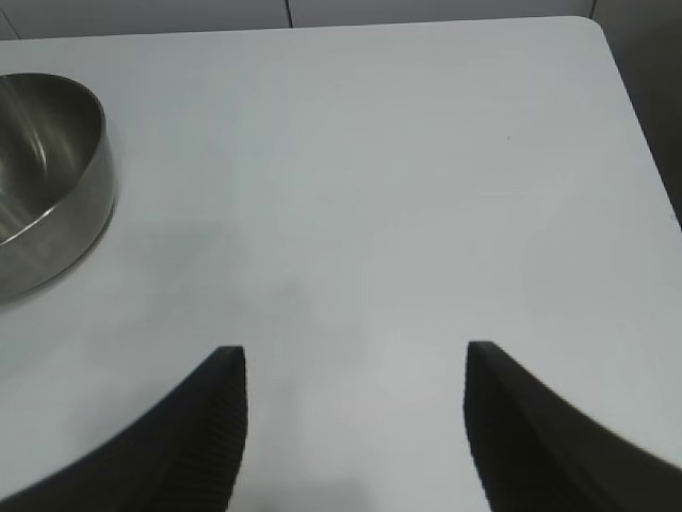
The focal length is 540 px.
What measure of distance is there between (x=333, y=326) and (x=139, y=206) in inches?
8.33

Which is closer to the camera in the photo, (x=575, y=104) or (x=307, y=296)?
(x=307, y=296)

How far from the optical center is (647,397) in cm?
35.3

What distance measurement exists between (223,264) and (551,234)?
0.872 ft

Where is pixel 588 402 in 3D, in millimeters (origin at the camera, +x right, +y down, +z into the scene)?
(155, 101, 351)

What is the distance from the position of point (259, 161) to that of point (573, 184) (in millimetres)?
285

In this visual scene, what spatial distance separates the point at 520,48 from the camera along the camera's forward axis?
25.15 inches

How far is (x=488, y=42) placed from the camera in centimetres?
64.9

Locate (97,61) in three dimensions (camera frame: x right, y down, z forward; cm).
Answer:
(-28.6, -21.2, 63.9)

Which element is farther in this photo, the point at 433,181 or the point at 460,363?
the point at 433,181

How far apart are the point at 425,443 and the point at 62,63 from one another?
58.5 centimetres

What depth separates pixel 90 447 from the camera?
0.34 m

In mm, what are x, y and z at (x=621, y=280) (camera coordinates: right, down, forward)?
(208, 27, 414)

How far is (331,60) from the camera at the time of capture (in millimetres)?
632

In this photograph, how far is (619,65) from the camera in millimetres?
714

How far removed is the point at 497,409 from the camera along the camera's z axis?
0.10 metres

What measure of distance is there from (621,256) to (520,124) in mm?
178

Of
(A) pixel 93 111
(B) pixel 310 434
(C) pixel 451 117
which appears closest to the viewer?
(B) pixel 310 434

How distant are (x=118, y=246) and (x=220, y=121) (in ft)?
0.59

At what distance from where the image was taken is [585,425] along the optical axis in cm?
8.4

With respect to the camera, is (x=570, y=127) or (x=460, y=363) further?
(x=570, y=127)

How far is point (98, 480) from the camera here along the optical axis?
0.07 meters

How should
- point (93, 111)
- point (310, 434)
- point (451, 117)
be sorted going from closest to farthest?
1. point (310, 434)
2. point (93, 111)
3. point (451, 117)
